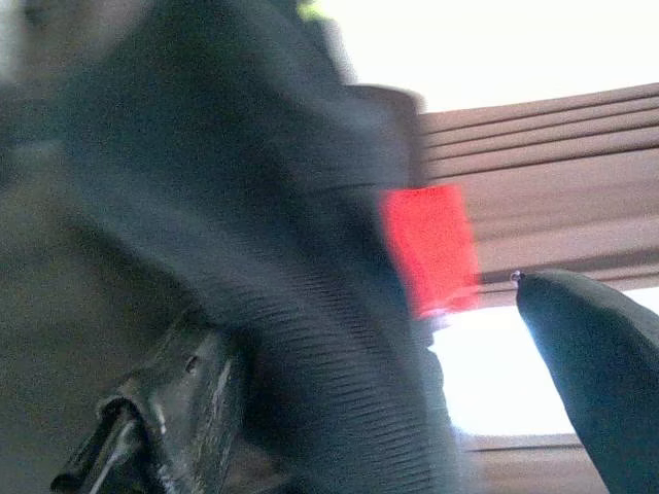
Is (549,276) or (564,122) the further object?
(564,122)

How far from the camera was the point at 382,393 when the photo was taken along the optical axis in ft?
0.265

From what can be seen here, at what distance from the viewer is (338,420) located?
3.08 inches

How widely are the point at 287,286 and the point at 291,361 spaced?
1.4 cm

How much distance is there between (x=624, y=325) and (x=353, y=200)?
0.184 ft

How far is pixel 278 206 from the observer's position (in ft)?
0.294

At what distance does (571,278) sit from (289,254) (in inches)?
2.40

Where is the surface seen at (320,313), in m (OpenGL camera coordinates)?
(-0.002, -0.014, -0.082)

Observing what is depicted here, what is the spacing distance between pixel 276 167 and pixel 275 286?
2.8 centimetres

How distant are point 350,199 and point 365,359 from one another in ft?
0.115

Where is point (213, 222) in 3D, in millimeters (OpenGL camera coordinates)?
(-24, 4, -87)

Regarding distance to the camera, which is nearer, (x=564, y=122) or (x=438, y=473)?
(x=438, y=473)

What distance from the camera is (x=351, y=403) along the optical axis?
0.078m

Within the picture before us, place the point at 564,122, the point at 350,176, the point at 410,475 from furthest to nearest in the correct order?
the point at 564,122 → the point at 350,176 → the point at 410,475

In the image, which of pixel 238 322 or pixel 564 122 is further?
pixel 564 122

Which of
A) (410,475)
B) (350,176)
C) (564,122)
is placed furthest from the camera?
(564,122)

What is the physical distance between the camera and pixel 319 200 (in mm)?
91

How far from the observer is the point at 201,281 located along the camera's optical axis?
0.251ft

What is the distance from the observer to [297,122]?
0.095 metres

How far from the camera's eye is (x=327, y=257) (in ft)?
0.296

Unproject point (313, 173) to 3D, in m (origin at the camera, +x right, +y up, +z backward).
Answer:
(-0.004, 0.015, -0.092)

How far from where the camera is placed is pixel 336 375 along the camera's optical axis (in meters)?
0.078
